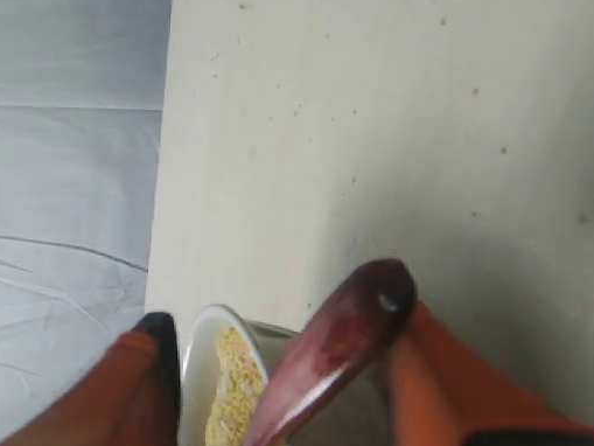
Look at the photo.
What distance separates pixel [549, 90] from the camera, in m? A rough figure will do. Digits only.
0.14
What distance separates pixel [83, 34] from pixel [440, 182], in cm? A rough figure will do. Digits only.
49
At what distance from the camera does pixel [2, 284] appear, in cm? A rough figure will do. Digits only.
65
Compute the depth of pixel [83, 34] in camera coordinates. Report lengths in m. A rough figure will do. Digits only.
0.55
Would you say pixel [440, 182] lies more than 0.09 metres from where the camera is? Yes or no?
Yes
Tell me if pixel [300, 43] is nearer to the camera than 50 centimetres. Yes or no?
Yes
